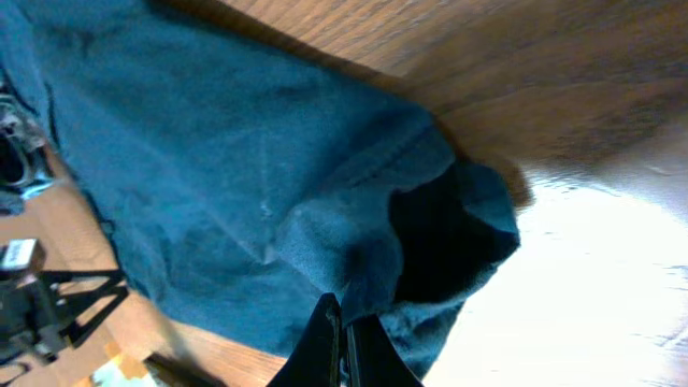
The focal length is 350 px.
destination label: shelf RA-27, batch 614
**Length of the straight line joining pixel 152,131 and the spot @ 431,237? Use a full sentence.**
The Euclidean distance from pixel 152,131 to the spot @ 431,237 measures 181 millimeters.

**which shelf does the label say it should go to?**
it should go to shelf RA-27.

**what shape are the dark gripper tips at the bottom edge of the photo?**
narrow and pointed

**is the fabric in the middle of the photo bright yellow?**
no, it's a dark teal blue.

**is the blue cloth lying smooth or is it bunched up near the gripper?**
bunched up

